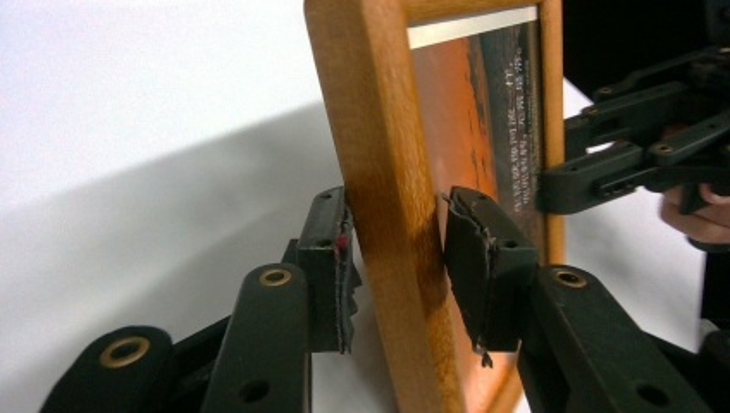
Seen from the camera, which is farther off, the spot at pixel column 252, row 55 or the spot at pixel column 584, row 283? spot at pixel column 252, row 55
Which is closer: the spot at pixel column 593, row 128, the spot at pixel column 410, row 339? spot at pixel column 410, row 339
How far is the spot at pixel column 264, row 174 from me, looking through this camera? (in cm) 19.0
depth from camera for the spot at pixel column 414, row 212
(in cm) 8.8
